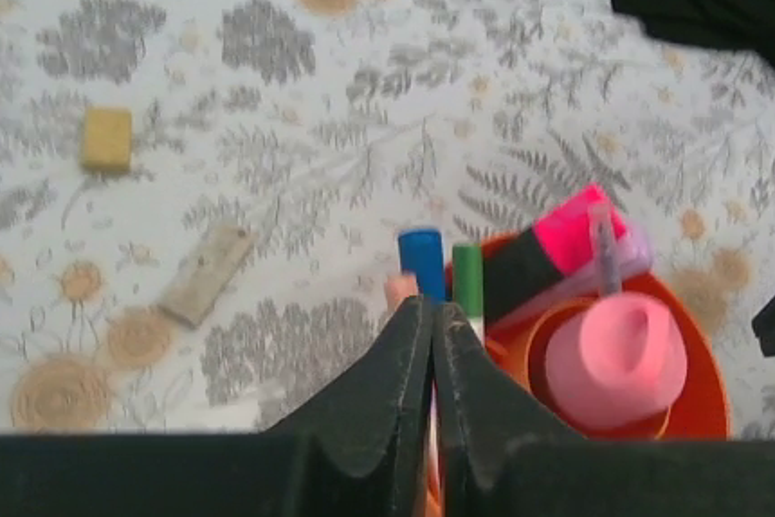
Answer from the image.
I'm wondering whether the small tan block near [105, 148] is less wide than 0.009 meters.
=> no
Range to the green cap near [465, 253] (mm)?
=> approx. 282 millimeters
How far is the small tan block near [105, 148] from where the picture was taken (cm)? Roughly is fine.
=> approx. 35 centimeters
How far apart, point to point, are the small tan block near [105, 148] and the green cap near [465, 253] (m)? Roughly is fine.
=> approx. 0.20 meters
